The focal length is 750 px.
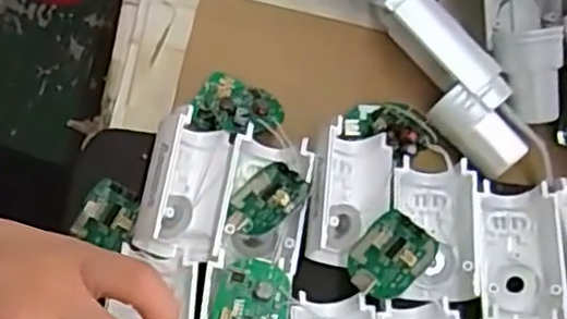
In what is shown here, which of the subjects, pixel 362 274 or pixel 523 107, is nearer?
pixel 362 274

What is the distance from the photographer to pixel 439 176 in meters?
0.331

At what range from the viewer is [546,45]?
13.20 inches

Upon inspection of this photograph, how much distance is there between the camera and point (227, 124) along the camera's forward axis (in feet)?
1.073

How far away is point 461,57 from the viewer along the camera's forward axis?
1.106 feet

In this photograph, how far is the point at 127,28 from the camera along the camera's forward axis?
363 millimetres

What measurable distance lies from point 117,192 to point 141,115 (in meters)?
0.044

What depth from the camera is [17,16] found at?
1131 millimetres

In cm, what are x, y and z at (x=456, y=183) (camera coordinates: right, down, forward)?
(7.5, 1.0, 32.8)

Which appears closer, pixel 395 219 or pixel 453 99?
pixel 395 219

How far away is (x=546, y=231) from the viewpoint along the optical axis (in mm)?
328

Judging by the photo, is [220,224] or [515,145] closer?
[220,224]

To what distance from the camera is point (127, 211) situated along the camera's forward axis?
0.309 metres

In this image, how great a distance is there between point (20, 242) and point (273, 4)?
181 mm

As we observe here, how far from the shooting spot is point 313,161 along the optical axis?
31.4cm

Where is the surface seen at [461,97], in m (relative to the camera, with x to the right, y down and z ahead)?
(0.079, -0.028, 0.336)

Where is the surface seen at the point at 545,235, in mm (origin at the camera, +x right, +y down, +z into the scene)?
(114, 33, 328)

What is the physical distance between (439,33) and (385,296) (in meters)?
0.123

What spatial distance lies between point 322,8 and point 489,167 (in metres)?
0.113

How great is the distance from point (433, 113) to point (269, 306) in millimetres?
118
